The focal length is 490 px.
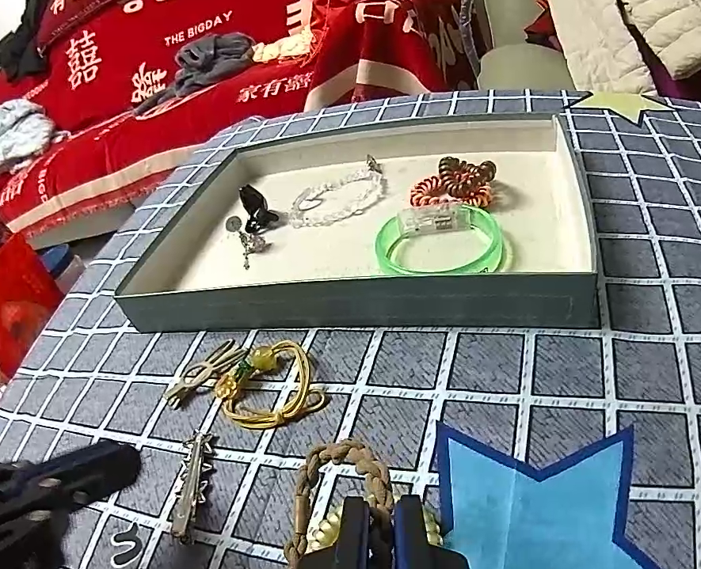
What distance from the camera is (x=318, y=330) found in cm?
27.3

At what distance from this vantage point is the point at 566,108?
0.445 meters

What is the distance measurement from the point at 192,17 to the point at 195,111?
26.86 inches

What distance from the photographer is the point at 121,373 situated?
0.297m

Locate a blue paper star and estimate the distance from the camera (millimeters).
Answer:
(533, 547), 151 millimeters

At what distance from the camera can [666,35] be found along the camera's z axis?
1.718 ft

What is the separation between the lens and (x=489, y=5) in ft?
3.526

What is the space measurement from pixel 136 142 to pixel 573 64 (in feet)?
3.877

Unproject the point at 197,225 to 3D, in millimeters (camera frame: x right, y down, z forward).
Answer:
(-127, -53, 394)

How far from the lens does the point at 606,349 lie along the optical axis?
0.212m

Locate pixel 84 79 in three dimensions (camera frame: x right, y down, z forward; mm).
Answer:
(-1179, -988, 1832)

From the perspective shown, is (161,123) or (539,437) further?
(161,123)

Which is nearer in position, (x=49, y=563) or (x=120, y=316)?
(x=49, y=563)

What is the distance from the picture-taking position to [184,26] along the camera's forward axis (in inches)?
63.52

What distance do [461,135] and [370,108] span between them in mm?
183

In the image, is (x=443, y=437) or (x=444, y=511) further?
(x=443, y=437)

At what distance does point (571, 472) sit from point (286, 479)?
0.123 meters

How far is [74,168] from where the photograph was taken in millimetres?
1448
